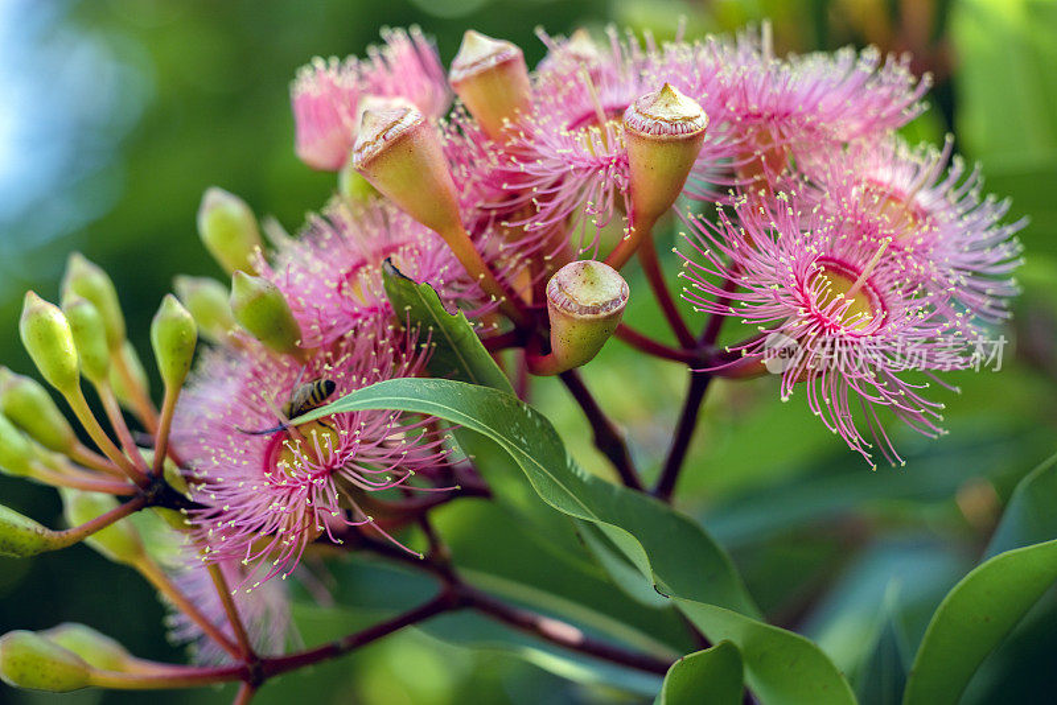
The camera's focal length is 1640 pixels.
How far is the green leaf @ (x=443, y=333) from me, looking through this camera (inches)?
8.3 inches
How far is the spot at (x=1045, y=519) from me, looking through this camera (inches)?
9.3 inches
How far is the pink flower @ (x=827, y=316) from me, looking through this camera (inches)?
8.3 inches
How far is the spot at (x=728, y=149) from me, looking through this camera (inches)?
8.8 inches
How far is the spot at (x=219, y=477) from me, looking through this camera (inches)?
8.7 inches
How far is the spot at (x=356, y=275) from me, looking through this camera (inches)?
8.9 inches
